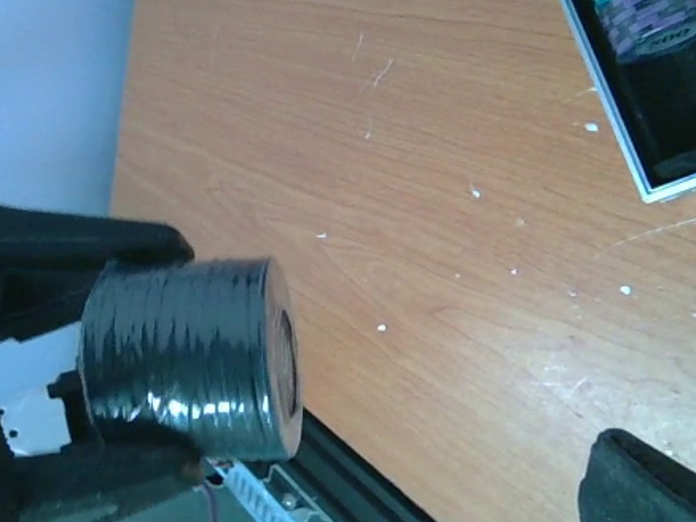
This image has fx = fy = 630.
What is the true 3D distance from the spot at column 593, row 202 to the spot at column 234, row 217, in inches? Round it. 12 inches
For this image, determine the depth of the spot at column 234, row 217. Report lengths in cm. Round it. 53 centimeters
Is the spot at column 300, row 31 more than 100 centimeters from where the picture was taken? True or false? false
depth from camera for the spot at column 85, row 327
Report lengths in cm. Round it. 11 centimeters
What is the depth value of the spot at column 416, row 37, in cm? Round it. 38 centimeters
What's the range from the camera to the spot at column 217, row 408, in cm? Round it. 11 centimeters
